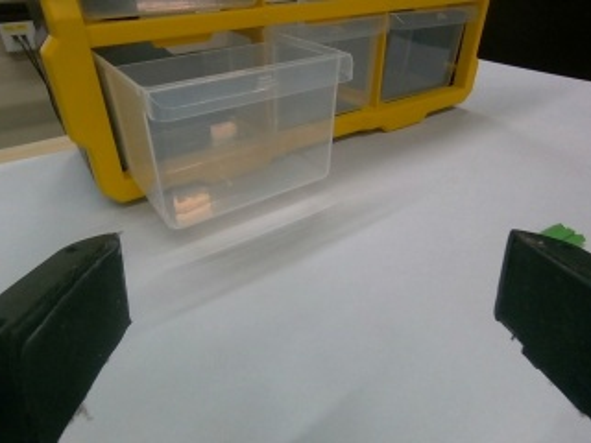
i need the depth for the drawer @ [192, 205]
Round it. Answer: 0.22 m
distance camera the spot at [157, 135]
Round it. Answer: 0.19 m
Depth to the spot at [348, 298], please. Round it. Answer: 0.21 m
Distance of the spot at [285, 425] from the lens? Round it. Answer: 0.15 m
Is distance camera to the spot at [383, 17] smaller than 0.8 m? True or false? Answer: true
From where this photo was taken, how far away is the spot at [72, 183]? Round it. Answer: 0.30 m
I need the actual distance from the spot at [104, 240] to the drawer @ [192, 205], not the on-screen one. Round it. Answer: 0.14 m
